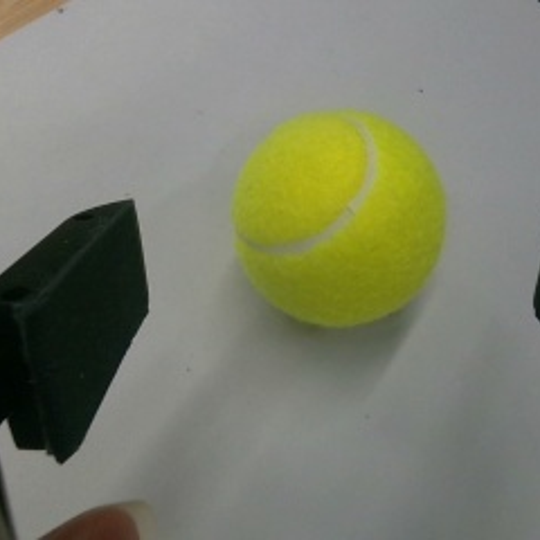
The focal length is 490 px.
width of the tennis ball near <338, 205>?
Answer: Approximately 2.4 inches
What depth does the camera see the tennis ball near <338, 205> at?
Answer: Approximately 4.9 inches
